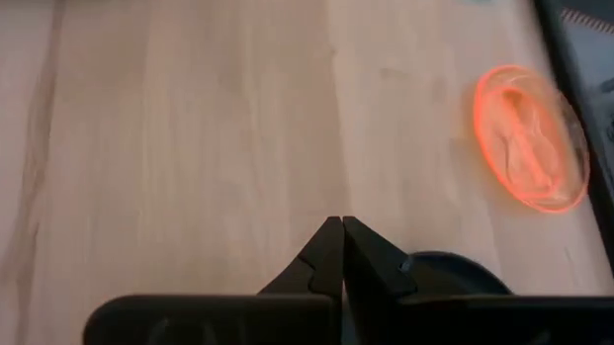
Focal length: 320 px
checking depth order, pixel <72, 294> or pixel <413, 108> nearer the camera?
pixel <72, 294>
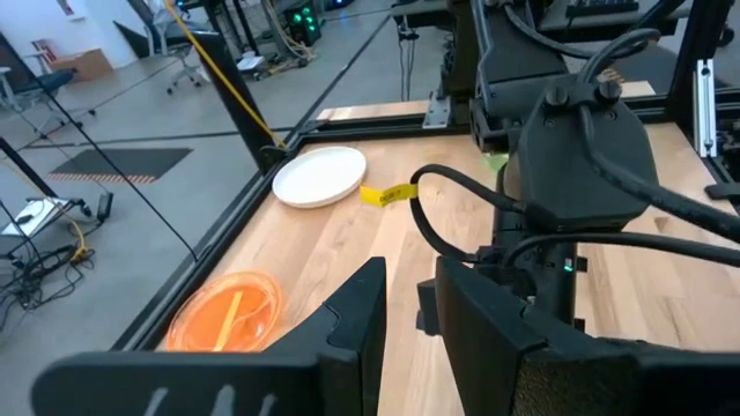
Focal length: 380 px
checking depth order, pixel <131, 178> or pixel <420, 108> nearer the camera?
pixel <420, 108>
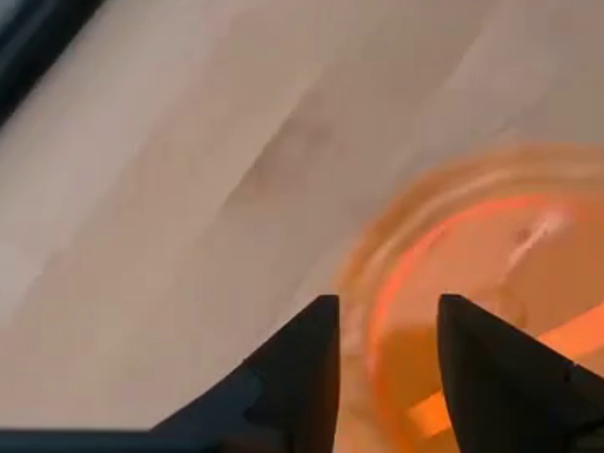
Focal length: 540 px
checking depth order, pixel <410, 448> or pixel <168, 105> nearer the camera?
pixel <410, 448>
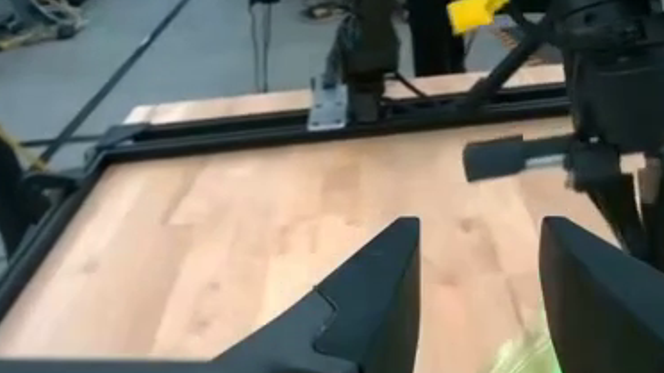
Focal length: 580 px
checking depth order, pixel <13, 45> or pixel <600, 281> nearer the camera?
pixel <600, 281>
